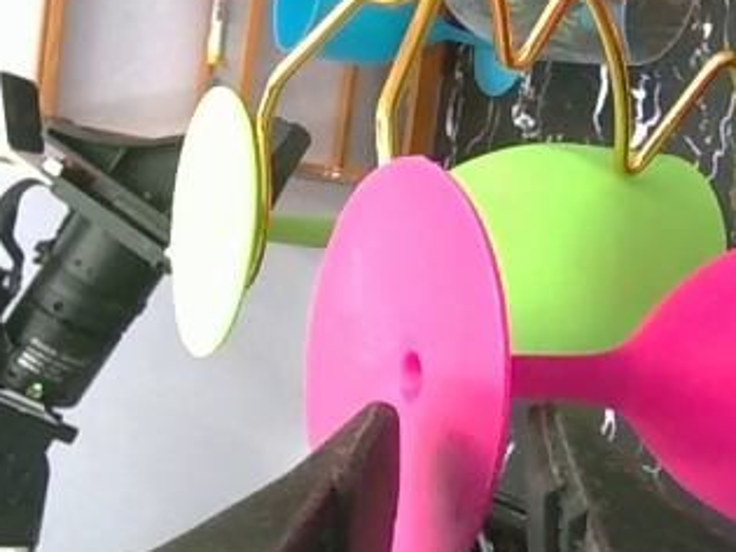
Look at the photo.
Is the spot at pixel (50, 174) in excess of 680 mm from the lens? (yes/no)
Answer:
no
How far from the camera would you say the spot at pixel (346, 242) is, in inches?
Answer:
7.0 in
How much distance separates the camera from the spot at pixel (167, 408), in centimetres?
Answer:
88.7 cm
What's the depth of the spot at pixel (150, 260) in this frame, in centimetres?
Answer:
50.1 cm
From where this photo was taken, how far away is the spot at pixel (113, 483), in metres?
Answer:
0.872 m
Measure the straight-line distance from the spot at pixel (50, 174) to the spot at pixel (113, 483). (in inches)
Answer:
17.3 in
